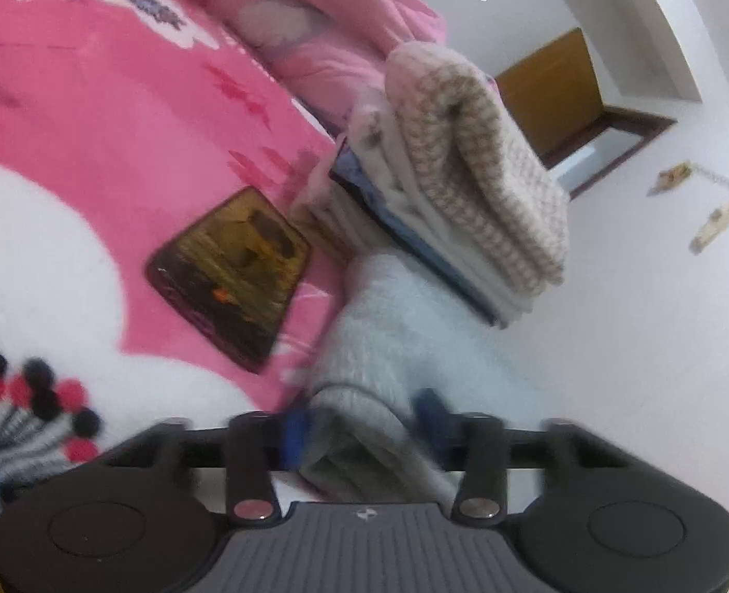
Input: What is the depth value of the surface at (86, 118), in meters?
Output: 0.164
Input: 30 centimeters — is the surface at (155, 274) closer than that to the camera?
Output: Yes.
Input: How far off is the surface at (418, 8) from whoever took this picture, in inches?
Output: 24.9
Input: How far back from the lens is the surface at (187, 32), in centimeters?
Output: 41.2
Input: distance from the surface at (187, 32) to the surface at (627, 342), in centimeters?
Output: 147.4
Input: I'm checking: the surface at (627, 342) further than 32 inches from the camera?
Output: Yes.
